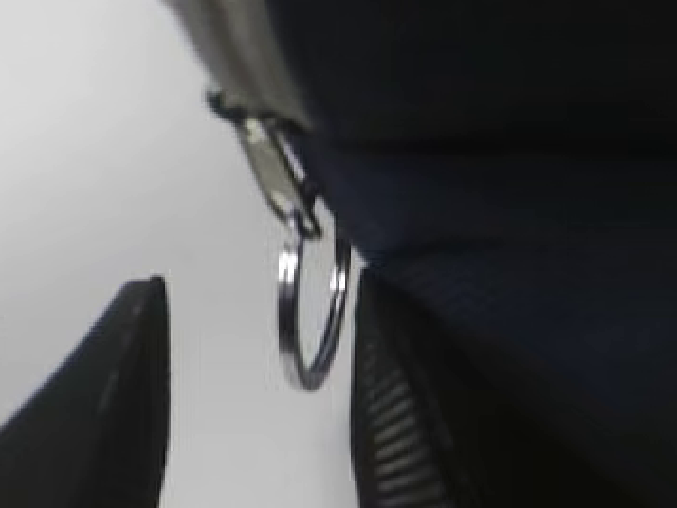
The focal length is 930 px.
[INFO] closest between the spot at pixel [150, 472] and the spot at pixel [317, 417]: The spot at pixel [150, 472].
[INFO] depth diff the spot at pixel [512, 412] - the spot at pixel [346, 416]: -95 mm.
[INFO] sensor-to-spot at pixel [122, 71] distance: 241 mm.
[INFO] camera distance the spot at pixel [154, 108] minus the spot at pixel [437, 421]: 146 mm.
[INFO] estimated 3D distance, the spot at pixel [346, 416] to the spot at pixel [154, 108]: 96 mm.
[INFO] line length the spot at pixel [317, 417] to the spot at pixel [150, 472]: 81 mm.
